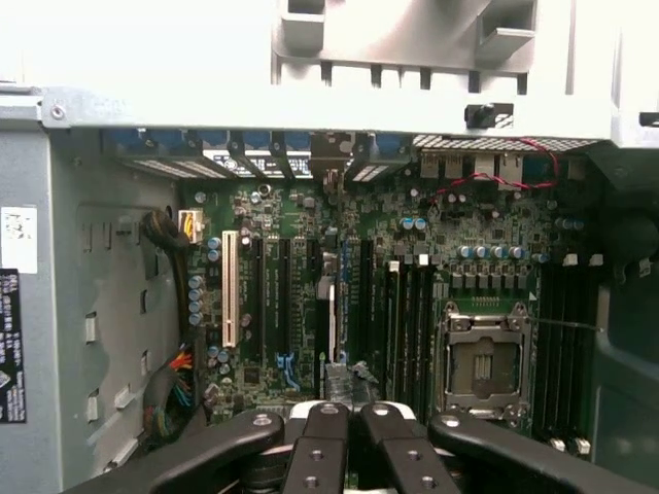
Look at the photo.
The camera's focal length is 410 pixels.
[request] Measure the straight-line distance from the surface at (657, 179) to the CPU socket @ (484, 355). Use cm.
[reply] 16.6 centimetres.
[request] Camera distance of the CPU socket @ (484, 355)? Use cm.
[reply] 31.9 centimetres.
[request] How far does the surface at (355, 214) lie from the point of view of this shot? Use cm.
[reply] 31.0 centimetres.
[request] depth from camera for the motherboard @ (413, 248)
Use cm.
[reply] 31.1 centimetres.
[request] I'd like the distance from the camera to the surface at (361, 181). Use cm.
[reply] 30.9 centimetres.
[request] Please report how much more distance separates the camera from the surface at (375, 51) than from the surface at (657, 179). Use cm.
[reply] 8.1 centimetres.
